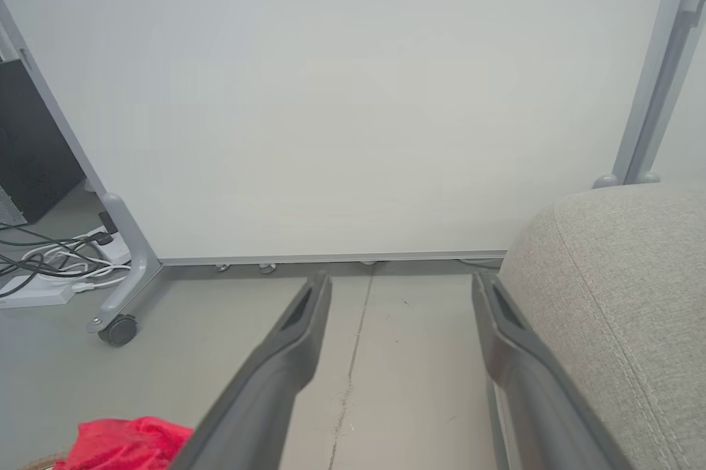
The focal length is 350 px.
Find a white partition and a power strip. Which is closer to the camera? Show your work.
White partition: at (369, 109), depth ≈ 56.6 cm
Power strip: at (36, 286), depth ≈ 82.5 cm
Compare the depths: 56.6 < 82.5
Answer: white partition
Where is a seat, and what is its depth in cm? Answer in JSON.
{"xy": [651, 286], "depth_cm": 23.7}
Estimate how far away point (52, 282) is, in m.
0.829
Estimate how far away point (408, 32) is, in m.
0.499
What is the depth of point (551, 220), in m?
0.352
